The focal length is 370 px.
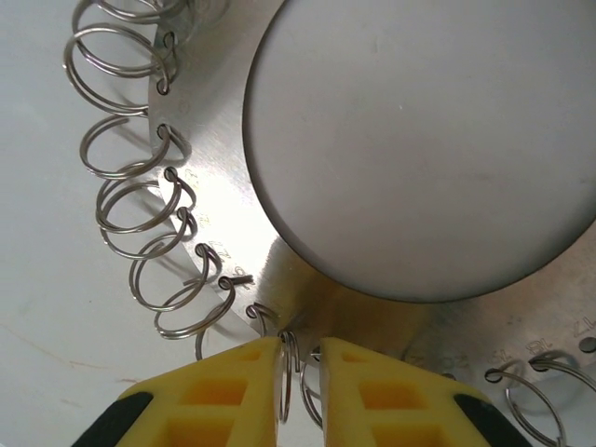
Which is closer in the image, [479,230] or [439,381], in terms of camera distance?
[439,381]

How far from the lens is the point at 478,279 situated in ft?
0.30

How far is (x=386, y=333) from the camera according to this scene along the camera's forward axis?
3.86 inches

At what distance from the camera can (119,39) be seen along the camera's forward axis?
98 millimetres

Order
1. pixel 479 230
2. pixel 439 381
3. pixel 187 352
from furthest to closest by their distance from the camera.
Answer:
pixel 187 352
pixel 479 230
pixel 439 381

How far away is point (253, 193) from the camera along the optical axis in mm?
99

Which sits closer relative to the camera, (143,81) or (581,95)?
(581,95)

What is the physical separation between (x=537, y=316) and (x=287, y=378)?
0.07 m

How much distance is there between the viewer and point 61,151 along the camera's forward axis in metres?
0.11

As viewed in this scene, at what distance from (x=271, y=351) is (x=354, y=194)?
0.142ft

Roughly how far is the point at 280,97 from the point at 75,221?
2.97 inches

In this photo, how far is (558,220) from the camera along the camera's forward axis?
8.6cm

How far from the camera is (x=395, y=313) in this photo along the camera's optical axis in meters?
0.10

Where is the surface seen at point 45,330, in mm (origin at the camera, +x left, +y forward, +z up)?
(88, 127, -37)

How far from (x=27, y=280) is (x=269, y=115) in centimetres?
10.2

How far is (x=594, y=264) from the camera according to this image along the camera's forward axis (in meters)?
0.09

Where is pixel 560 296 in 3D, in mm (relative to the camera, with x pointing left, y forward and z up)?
(-65, 89, -18)

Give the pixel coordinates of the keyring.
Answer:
[200, 200]
